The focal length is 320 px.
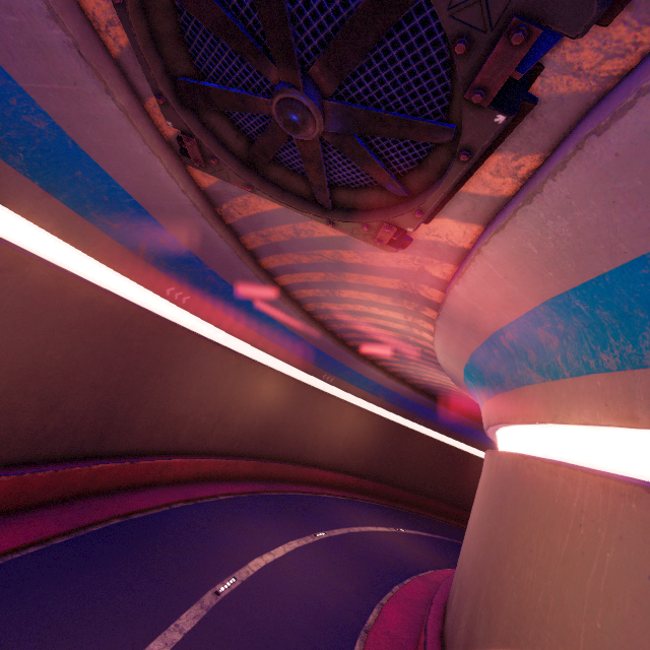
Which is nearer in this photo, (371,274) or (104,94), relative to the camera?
(104,94)

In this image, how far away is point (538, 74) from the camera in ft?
13.4

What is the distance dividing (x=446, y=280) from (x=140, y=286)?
11672mm

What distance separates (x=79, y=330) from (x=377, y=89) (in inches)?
468

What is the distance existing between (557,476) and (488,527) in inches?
148

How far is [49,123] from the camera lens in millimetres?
7031

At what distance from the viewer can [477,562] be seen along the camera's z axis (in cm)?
930

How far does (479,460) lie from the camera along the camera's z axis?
129ft

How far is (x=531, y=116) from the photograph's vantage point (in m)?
4.51

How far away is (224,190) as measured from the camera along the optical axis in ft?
32.7

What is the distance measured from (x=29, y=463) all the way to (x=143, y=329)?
5788mm

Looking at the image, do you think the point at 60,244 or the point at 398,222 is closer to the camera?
the point at 398,222

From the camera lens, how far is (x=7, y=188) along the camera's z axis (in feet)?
25.3

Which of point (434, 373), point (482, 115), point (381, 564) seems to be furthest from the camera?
point (434, 373)

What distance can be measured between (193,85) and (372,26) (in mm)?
3342

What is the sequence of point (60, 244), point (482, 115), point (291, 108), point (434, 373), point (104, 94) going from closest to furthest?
point (482, 115), point (291, 108), point (104, 94), point (60, 244), point (434, 373)

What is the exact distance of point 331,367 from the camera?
2733cm

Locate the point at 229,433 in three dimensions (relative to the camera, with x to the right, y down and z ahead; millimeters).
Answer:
(-6220, 7010, 21062)

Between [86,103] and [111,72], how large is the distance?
87cm

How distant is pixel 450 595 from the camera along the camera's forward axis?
1219 cm

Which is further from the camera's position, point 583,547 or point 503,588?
point 503,588

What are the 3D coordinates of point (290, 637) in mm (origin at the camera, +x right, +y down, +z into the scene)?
(-1065, 9775, 10172)

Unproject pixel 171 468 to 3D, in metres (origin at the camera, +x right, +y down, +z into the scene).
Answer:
(-8.01, 7.48, 16.92)
